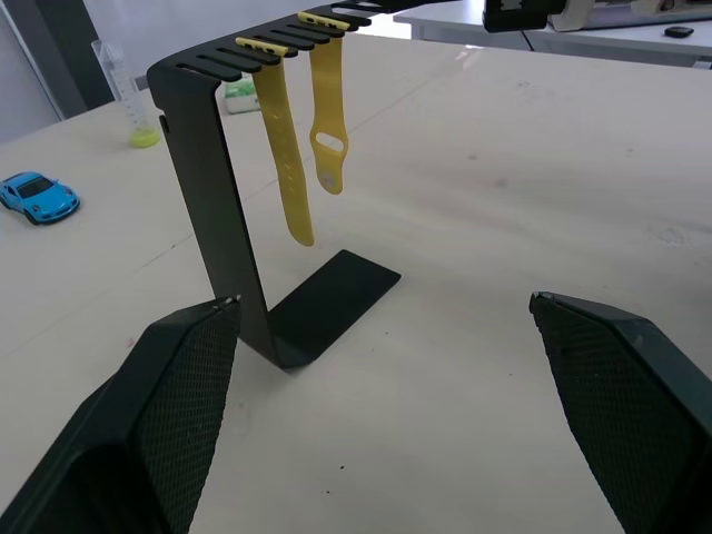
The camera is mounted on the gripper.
[request] Compute the depth of the longer strap seen at (284, 168) in camera coordinates. Answer in a sentence.
[reply] Relative to the camera, the longer strap seen at (284, 168) sits at a depth of 21.5 cm.
[request] Where along the depth axis is the shorter strap seen at (327, 121), counting from the camera? Answer in a sentence.
[reply] From the lens, the shorter strap seen at (327, 121) is about 23.5 cm away.
[request] farther from camera: the spot at (190, 422) than the spot at (549, 98)?
[reply] no
[request] From the camera, how far is the spot at (556, 350)? Answer in a sentence.
[reply] The image puts the spot at (556, 350) at a depth of 8.9 cm.
[request] quick check: the spot at (191, 491) or the spot at (174, 275) closer to cam? Answer in a sentence.
[reply] When the spot at (191, 491) and the spot at (174, 275) are compared by distance to the camera, the closer is the spot at (191, 491).
[request] Say whether the spot at (381, 353) is located less than 12 cm from the camera that shot this.
[reply] no
[request] Give me the depth of the spot at (675, 226). Answer in a sentence.
[reply] From where the picture was taken, the spot at (675, 226) is about 32.5 cm away.
[request] Compute the norm of the vector from the shorter strap seen at (327, 121) to the longer strap seen at (284, 168). Reply in plain English.
[reply] Straight-line distance, the shorter strap seen at (327, 121) to the longer strap seen at (284, 168): 4.1 cm.
